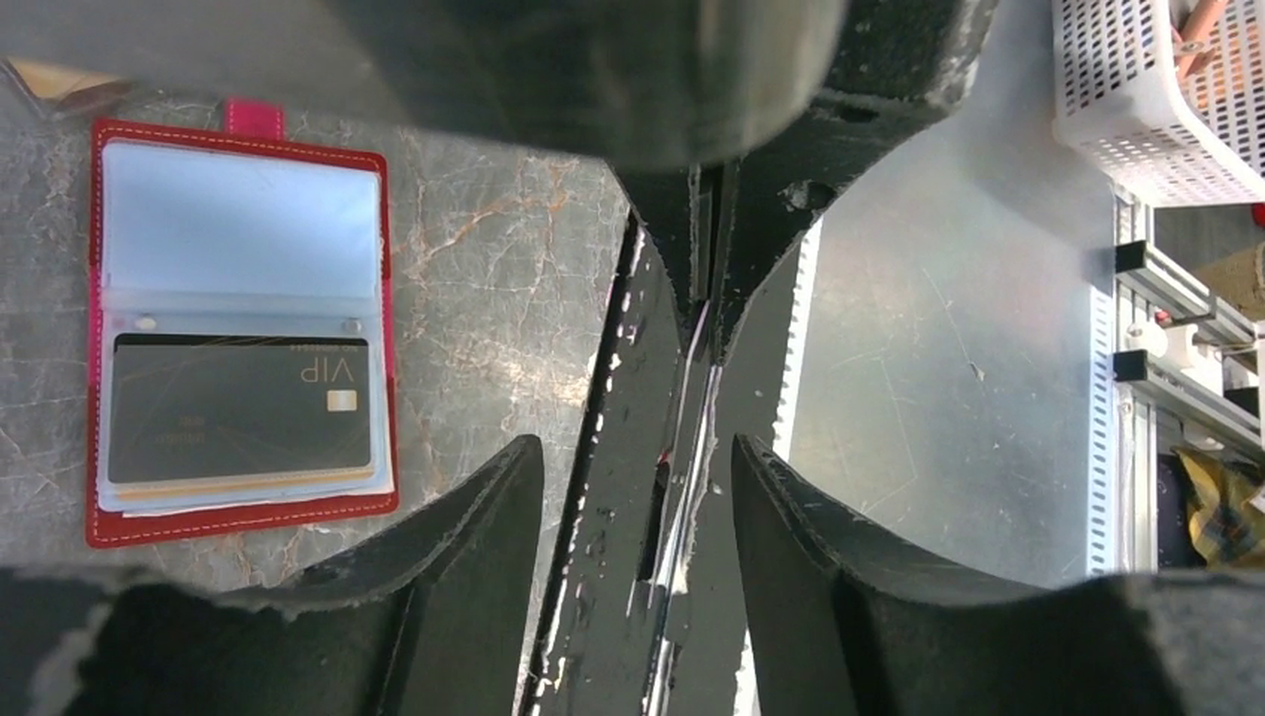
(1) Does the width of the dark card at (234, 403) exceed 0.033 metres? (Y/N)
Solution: Y
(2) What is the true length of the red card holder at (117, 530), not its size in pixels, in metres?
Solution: It comes to about 0.156 metres.
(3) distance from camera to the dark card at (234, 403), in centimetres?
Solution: Close to 24.4 centimetres.
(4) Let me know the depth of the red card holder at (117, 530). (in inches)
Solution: That's 8.9 inches.
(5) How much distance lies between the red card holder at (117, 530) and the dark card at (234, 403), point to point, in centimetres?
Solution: It's about 5.6 centimetres.
